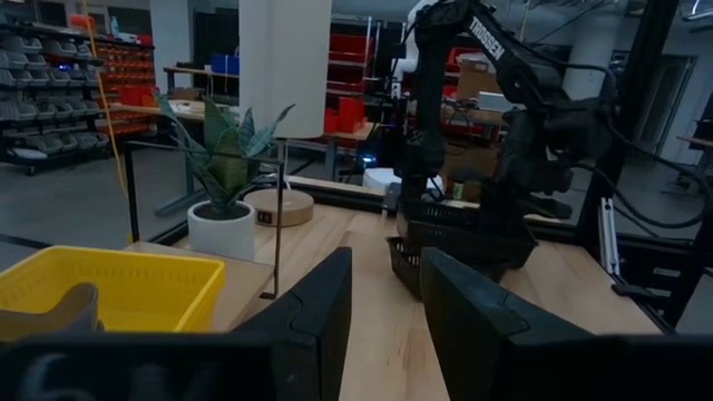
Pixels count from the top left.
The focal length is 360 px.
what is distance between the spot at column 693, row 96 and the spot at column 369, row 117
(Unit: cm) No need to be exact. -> 401 cm
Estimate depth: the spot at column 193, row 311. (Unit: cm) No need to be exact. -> It's about 26 cm away.
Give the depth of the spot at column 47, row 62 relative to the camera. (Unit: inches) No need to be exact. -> Approximately 135 in.
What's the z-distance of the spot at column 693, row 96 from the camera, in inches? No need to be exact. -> Roughly 164 in from the viewpoint.
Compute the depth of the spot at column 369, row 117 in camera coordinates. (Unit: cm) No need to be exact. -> Its depth is about 301 cm.
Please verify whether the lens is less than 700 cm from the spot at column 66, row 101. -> Yes
